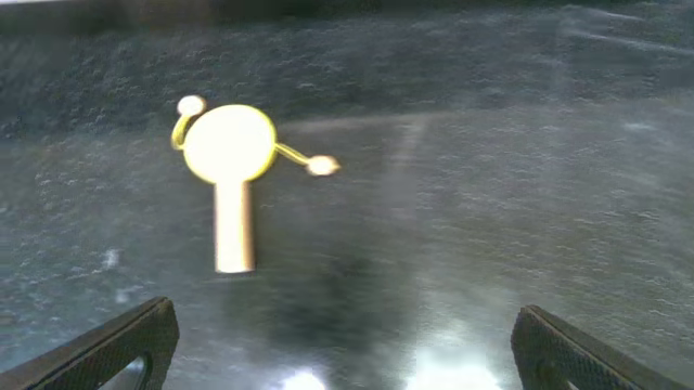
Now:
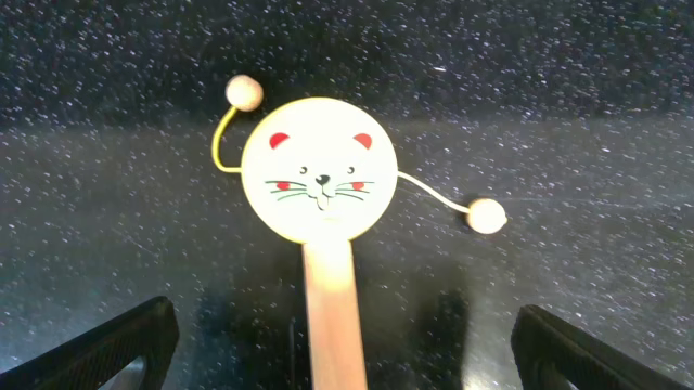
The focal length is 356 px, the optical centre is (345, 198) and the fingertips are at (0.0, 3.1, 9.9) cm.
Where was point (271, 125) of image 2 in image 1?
[202, 119]
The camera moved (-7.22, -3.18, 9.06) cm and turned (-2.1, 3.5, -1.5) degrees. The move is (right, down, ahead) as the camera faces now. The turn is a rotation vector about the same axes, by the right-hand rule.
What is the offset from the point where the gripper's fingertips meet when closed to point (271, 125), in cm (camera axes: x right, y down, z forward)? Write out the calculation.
Same point in image 1: (202, 119)
Lens distortion: small
With the camera's turn undone = (202, 119) rotated by (2.1, -3.5, 1.5) degrees = (177, 99)
Shift in x = 177 − 271 = -94 px
Pixels from centre = 177 − 345 = -168 px
Depth = (focal length × move right − pixels from centre × move ahead) ÷ shift = (356 × (-7.22) − (-168) × 9.06) ÷ (-94) = (-2570.32 − (-1522.08)) ÷ (-94) = -1048.24 ÷ (-94) = 11.2 cm
Right of the camera = (x − centre x) × depth ÷ focal length = (271 − 345) × 11.2 ÷ 356 = -2.3 cm
Down from the camera = (y − centre y) × depth ÷ focal length = (125 − 198) × 11.2 ÷ 356 = -2.3 cm
From the fingertips = (right, down, depth) − fingertips = (-2.3, -2.3, 11.2) − (0.0, 3.1, 9.9) = (-2.3, -5.4, 1.3) cm
Between the fingers? no
